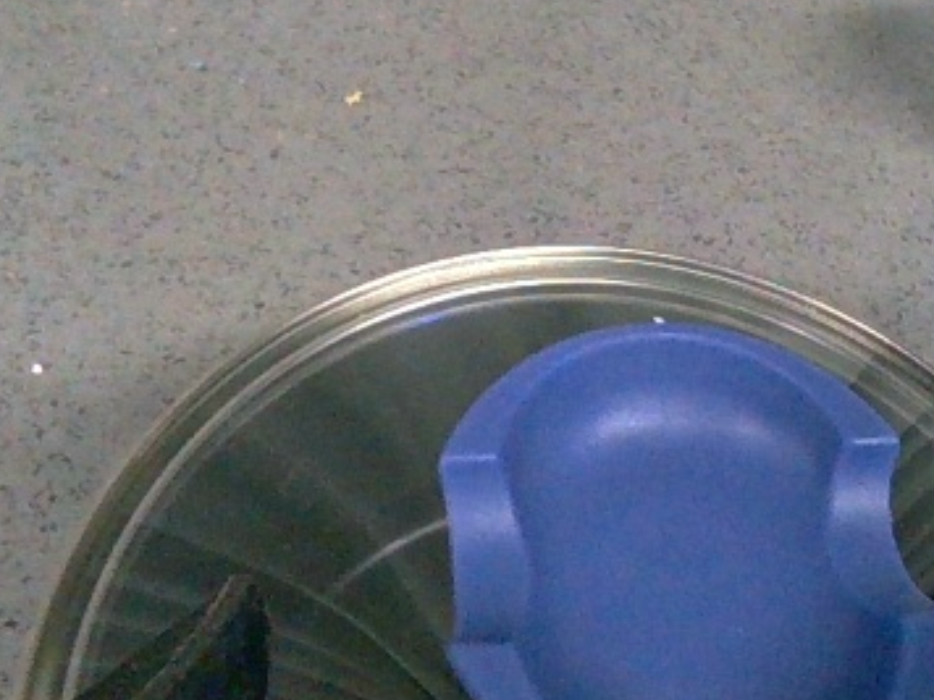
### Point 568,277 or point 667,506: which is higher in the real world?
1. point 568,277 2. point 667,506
2

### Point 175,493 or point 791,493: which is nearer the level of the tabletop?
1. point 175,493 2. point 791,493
1

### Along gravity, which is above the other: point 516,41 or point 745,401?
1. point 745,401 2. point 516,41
1

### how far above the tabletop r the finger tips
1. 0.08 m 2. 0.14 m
2

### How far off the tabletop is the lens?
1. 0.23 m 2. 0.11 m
1

